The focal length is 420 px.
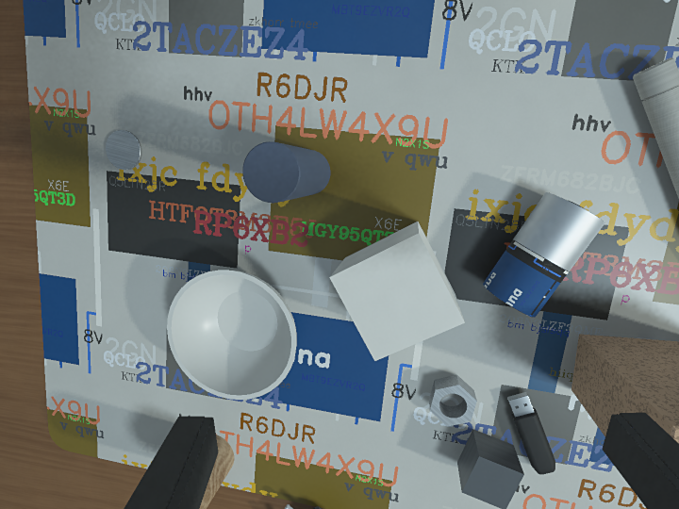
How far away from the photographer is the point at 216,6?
25.0cm

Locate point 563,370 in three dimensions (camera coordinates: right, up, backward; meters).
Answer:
(0.138, -0.072, -0.256)

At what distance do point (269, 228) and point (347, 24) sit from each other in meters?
0.13

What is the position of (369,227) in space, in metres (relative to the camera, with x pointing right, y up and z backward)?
(0.019, 0.017, -0.260)

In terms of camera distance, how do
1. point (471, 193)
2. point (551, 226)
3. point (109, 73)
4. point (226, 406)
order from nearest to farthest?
point (551, 226) < point (471, 193) < point (109, 73) < point (226, 406)

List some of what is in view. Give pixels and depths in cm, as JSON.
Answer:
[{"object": "plug", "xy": [532, 434], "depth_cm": 25.7}, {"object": "battery", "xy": [542, 254], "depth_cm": 21.5}, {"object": "nut", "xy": [455, 411], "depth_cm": 26.7}, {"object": "cylinder", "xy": [284, 172], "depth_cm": 18.9}, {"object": "bowl", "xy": [232, 334], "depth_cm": 28.7}, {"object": "block", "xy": [397, 292], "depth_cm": 21.2}]

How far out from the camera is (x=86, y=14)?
26.5 centimetres

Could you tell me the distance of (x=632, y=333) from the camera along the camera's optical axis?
24.5 cm

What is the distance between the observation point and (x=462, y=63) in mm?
233

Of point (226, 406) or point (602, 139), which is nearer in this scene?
point (602, 139)

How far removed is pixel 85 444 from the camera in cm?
33.3

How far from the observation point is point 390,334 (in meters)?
0.22

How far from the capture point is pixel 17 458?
349 mm

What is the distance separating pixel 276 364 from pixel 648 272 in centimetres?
22.8

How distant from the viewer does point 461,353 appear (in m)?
0.27

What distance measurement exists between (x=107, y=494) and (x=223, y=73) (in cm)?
34.0

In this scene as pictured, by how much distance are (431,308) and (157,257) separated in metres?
0.19

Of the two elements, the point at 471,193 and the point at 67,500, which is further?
the point at 67,500
